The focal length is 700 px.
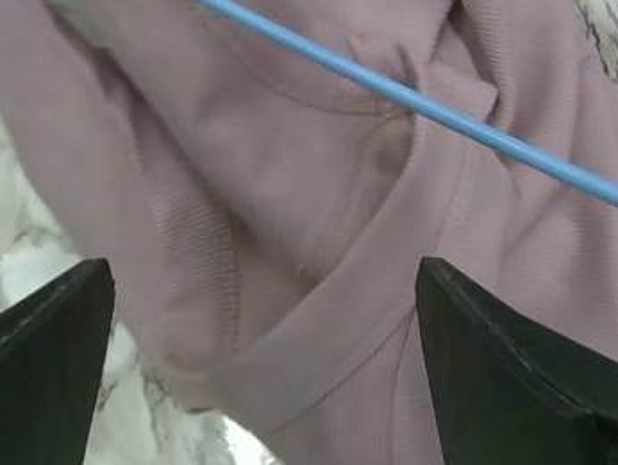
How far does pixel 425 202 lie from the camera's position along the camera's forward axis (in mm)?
176

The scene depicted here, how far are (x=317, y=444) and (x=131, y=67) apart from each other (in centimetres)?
10.9

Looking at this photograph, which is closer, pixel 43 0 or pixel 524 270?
pixel 43 0

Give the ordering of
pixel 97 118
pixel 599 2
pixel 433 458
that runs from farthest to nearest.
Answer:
pixel 599 2
pixel 97 118
pixel 433 458

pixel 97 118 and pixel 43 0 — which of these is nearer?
pixel 43 0

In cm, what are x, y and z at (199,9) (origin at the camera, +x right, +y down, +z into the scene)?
(-2.4, -4.9, 15.1)

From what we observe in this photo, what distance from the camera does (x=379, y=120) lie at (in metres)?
0.185

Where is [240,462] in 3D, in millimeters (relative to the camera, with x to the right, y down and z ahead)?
(-25, 82, 258)

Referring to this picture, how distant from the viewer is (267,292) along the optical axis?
0.206m

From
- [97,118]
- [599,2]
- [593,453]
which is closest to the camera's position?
[593,453]

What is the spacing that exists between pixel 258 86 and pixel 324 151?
0.025m

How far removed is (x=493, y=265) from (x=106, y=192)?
0.390ft

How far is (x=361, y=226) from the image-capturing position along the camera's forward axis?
0.595ft

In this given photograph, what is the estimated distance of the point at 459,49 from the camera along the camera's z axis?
0.216m

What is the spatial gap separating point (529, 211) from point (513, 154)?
1.52 inches

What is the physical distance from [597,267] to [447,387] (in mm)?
114

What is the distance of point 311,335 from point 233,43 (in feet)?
0.247

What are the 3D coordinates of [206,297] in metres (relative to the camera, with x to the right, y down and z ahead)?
(-0.032, 0.020, 0.218)

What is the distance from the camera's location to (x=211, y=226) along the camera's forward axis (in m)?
0.211

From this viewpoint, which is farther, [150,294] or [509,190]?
[150,294]

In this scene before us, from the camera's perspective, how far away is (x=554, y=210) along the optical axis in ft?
0.724

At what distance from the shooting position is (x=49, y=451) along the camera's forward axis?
109 mm

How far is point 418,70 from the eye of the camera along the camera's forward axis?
0.186m
